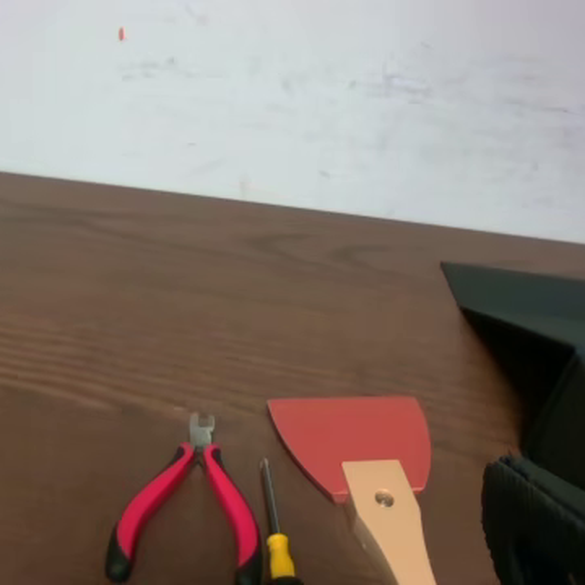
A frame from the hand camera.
Turn the image upside down: which of the yellow-handled screwdriver @ (278, 538) or the orange scraper @ (358, 444) would now appear lower?
[A] the orange scraper [B] the yellow-handled screwdriver
Answer: A
Does a band rising from the image's bottom edge touch the yellow-handled screwdriver @ (278, 538) before it touches the orange scraper @ (358, 444)?
[A] no [B] yes
Answer: B
